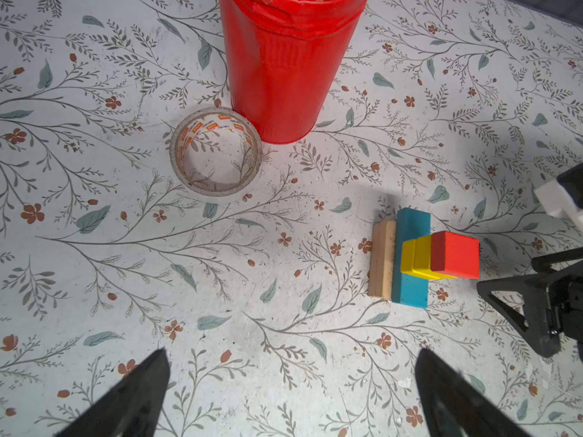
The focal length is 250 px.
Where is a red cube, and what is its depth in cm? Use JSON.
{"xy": [455, 248], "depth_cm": 19.3}
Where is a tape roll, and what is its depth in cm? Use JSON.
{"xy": [216, 153], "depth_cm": 27.5}
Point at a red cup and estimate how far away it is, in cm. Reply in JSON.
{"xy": [287, 39], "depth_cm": 16.5}
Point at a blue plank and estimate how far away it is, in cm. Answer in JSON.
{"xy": [410, 288], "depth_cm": 23.7}
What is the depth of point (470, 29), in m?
0.387
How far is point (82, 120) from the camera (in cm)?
25.6
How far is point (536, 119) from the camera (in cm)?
37.4
